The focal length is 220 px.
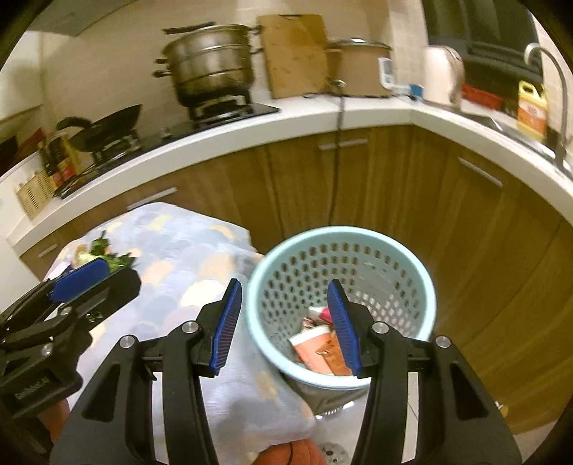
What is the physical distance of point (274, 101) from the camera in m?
0.797

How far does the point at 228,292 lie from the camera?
0.341ft

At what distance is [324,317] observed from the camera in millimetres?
455

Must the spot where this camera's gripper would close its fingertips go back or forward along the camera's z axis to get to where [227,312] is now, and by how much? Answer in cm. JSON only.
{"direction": "back", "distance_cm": 3.8}

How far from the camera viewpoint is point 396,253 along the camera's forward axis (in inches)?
13.16

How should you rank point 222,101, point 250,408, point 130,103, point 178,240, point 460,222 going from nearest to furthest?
point 250,408
point 178,240
point 460,222
point 222,101
point 130,103

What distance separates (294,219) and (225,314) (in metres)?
0.559

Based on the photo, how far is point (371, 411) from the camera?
0.043m

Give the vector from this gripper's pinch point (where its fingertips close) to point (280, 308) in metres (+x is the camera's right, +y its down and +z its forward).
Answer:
(-0.012, 0.101, 0.259)

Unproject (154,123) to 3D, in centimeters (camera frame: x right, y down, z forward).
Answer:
(-61.5, -51.3, 80.2)

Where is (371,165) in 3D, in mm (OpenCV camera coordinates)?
(252, -203, 600)

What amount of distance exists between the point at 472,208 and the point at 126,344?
0.665 meters

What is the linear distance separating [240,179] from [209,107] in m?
0.353

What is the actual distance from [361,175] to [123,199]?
0.657 metres

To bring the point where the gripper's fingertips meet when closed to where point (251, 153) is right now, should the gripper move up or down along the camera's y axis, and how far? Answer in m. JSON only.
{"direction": "up", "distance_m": 0.221}

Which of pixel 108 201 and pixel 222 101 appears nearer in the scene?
pixel 108 201

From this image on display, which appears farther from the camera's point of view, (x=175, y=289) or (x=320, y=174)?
(x=320, y=174)

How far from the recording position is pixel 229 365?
0.187m

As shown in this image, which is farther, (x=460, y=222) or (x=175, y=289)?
(x=460, y=222)

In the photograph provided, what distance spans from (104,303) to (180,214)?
336 millimetres

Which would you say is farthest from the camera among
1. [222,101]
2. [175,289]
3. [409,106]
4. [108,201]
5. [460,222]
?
[222,101]

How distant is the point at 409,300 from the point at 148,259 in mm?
429

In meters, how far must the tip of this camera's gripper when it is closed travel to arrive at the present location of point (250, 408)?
0.155

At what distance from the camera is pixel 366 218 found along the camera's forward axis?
72.9cm

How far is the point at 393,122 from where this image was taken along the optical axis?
51.6 cm

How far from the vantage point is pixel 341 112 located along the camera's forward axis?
45.8 cm

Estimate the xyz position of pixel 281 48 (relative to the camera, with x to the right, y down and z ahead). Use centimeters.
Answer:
(-2.1, -83.2, 73.3)
